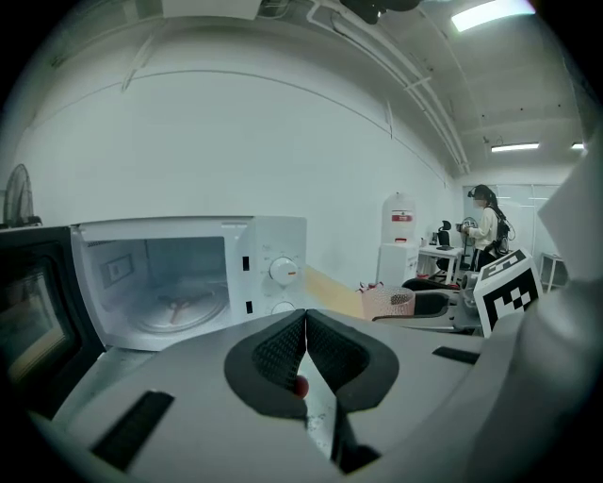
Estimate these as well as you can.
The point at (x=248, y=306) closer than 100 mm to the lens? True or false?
False.

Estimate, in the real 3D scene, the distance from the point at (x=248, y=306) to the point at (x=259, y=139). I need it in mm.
946

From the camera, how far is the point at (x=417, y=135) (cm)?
171.7

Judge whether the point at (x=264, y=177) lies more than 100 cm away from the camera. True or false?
False.

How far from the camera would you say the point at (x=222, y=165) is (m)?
0.699

